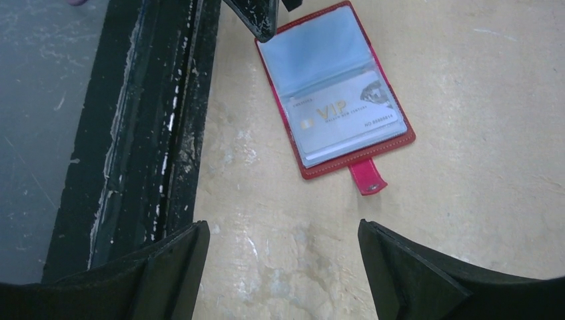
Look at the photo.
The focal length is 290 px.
The depth of pixel x=486, y=33 is 26.1 cm.
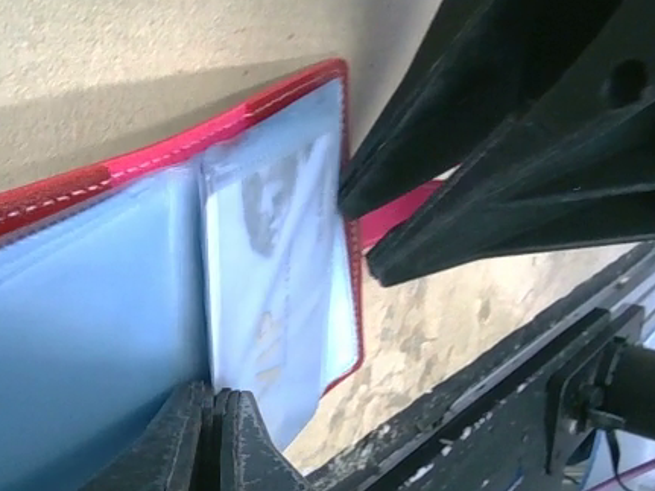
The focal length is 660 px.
The depth of pixel x=280, y=171 is 16.3 cm.
